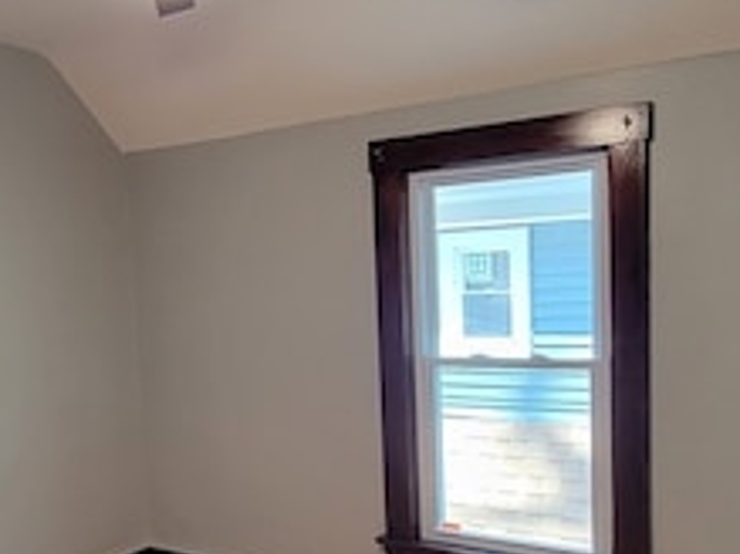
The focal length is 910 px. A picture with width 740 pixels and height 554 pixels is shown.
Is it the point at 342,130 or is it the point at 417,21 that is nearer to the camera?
the point at 417,21

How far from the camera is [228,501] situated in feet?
12.2

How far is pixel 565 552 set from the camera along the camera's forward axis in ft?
9.87

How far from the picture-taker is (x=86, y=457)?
12.1 ft

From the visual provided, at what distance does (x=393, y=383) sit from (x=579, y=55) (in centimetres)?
125

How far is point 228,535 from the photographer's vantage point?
3.72 m

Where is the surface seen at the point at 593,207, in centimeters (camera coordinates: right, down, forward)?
(68, -20, 296)

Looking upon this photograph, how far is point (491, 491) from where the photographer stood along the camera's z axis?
3244 millimetres

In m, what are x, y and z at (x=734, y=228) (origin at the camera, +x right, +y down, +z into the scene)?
(1.02, -0.12, 2.70)

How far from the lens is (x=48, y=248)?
11.7ft

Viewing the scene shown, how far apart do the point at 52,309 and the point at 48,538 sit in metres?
0.93

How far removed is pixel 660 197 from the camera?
2.80 m

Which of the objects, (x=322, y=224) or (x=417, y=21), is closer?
(x=417, y=21)

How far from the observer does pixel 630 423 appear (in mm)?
2850

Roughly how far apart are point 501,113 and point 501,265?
0.51 meters

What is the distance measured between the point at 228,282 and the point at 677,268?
1747mm

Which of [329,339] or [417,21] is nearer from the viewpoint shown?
[417,21]

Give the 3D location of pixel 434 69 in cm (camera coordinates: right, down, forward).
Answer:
(19, -66, 305)

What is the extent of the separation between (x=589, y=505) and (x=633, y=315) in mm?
656

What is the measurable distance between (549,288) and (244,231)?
4.12 feet

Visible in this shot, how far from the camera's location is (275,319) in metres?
3.60
